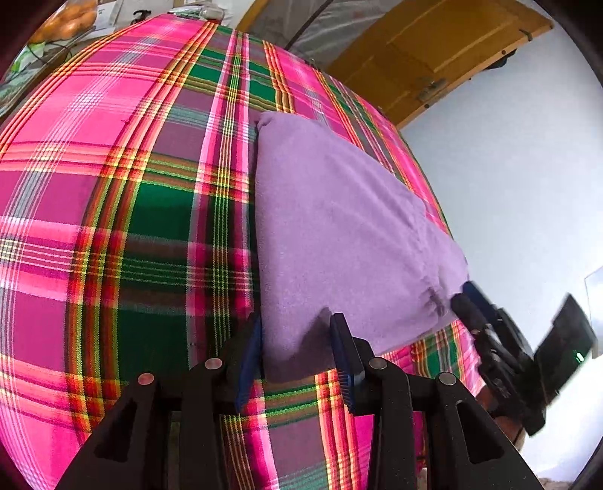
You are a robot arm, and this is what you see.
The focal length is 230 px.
Input: Does the spot at (435, 392) appear closer to the camera than the spot at (450, 212) in this picture? Write 1 for yes and 0 for no.
Output: 1
Input: the spot at (262, 64) further from lens than the spot at (358, 203)
Write 1 for yes and 0 for no.
Output: 1
Input: Need depth of the spot at (469, 406) from the camera. (in millimeters)
Output: Around 48mm.
Input: What distance is the spot at (227, 300) from the camera at in millimeters?
Output: Maybe 122mm.
Input: How far from the camera would you say the spot at (343, 422) is in millimeters?
Output: Around 129mm.
Input: Can you estimate how far the spot at (262, 64) is from the spot at (469, 406) in millimeters?
Output: Roughly 440mm.
Input: Distance between the spot at (358, 203) and the spot at (227, 300) please
(in millimeters)
Output: I'd say 128mm.
